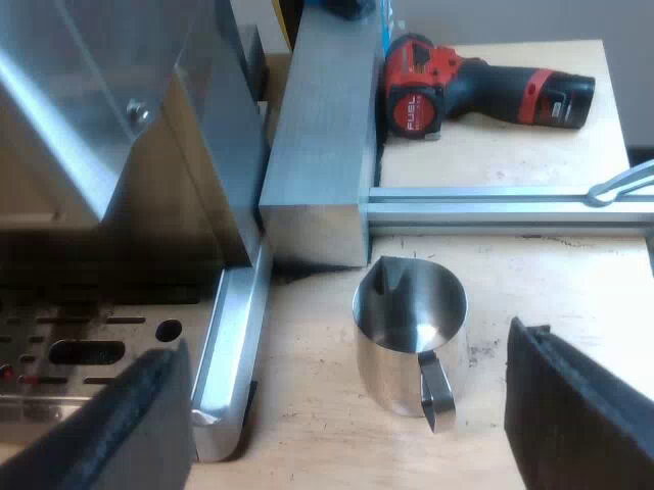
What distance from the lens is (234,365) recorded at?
422mm

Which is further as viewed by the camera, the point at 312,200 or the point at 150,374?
the point at 312,200

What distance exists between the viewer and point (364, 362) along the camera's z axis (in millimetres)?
416

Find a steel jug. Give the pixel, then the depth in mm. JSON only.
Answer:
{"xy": [409, 332], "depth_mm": 433}

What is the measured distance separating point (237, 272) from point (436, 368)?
17.5 centimetres

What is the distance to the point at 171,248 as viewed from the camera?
0.465m

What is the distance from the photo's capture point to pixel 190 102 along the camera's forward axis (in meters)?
0.355

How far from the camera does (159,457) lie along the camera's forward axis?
92 mm

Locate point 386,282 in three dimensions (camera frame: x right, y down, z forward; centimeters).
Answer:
(3.5, 1.8, 43.4)

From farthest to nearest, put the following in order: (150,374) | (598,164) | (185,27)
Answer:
(598,164), (185,27), (150,374)

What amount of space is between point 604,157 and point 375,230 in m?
0.216

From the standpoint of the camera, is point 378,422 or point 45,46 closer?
point 45,46

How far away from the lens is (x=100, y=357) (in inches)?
17.28

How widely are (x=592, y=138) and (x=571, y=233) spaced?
11.6 centimetres

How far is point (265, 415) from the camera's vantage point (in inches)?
17.84

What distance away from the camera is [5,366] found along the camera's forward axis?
443 mm

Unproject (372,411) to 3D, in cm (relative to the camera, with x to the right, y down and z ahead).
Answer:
(2.6, 11.1, 44.5)

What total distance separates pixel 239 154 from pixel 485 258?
218 millimetres
